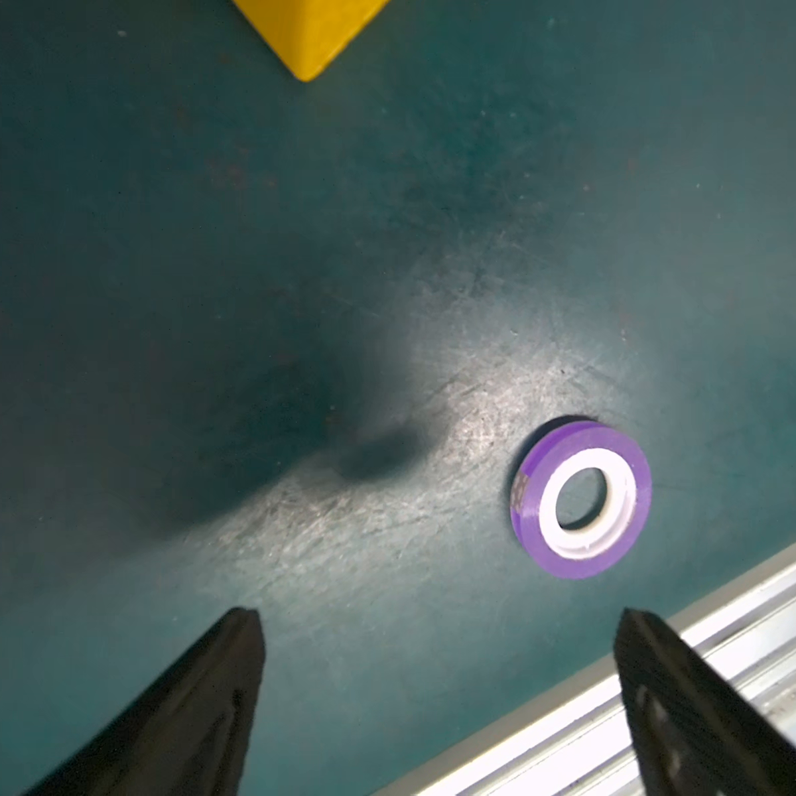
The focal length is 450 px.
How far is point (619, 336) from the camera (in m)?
0.15
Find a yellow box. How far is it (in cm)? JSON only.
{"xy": [308, 31], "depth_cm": 9.5}
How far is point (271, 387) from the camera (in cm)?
12.5
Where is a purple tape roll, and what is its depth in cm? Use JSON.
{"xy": [574, 554], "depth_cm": 16.0}
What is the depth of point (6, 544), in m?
0.11
